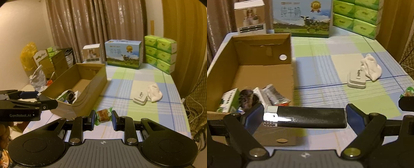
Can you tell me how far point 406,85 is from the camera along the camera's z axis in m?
0.54

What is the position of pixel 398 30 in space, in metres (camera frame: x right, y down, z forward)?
(0.641, -0.374, 0.999)

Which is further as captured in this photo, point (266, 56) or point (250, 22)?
point (250, 22)

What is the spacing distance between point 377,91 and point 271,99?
1.133 ft

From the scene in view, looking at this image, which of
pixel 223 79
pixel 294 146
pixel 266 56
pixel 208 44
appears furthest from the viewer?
pixel 208 44

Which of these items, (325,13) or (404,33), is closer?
(325,13)

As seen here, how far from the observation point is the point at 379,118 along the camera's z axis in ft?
0.32

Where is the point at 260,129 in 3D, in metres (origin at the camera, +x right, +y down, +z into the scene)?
(-0.098, 0.092, 0.302)

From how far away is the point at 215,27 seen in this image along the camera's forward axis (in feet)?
4.73

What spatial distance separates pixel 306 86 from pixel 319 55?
19.6 centimetres

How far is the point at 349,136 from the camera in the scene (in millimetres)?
394

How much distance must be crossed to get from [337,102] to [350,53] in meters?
0.30

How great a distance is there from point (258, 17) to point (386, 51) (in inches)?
24.45

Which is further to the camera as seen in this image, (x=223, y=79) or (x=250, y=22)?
(x=250, y=22)

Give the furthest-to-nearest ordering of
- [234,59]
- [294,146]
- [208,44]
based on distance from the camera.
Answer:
1. [208,44]
2. [234,59]
3. [294,146]

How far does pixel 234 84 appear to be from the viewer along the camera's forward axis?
0.51m

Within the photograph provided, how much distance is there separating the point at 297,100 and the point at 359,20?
564 mm

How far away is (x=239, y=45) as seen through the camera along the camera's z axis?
0.53m

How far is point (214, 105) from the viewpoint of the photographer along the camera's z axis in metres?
0.37

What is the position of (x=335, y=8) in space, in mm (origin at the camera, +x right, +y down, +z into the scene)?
(140, -415, 819)

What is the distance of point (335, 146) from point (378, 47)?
575mm

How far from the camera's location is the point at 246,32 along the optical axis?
661 millimetres

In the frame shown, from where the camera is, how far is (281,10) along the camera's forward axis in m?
0.68
